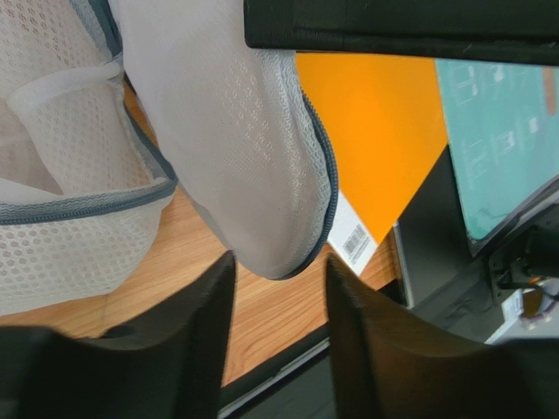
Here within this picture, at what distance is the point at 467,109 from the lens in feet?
1.316

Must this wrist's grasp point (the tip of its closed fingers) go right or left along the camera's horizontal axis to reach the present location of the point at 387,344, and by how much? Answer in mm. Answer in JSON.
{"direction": "right", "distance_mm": 19}

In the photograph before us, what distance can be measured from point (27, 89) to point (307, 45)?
0.162m

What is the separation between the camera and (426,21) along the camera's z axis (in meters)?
0.073

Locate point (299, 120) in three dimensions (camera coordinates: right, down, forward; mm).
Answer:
(5, -22, 95)

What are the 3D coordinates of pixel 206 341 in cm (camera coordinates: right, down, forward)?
(-1.7, 3.0, 8.5)

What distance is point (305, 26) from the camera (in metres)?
0.080

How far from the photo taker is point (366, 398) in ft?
0.229

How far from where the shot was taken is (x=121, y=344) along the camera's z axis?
6.5 centimetres

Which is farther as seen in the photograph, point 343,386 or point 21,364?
point 343,386

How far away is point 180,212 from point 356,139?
0.150 meters

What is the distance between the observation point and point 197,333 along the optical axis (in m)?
0.078

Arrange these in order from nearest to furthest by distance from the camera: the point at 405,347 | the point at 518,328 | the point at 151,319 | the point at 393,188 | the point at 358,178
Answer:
the point at 405,347 < the point at 151,319 < the point at 358,178 < the point at 393,188 < the point at 518,328

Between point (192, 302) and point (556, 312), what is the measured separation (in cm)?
64.5

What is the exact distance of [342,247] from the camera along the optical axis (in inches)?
11.70

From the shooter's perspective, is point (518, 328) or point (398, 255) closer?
point (398, 255)

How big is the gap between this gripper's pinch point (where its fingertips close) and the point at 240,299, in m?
0.143

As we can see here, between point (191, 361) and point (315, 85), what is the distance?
0.810 feet

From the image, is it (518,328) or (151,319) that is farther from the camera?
(518,328)

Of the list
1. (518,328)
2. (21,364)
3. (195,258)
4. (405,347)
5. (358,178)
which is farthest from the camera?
(518,328)

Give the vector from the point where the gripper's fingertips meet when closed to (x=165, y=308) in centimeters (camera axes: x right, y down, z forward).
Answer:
(-2.8, 0.4, -5.7)

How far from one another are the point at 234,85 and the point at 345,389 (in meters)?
0.084

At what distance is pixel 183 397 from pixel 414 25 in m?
0.083

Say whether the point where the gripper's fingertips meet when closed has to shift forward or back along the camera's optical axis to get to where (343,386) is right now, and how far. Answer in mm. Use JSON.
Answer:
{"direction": "back", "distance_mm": 53}

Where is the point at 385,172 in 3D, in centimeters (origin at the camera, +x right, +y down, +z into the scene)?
(9.1, -3.2, 32.4)

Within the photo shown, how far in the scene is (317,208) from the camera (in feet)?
0.338

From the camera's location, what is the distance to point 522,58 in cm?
6.5
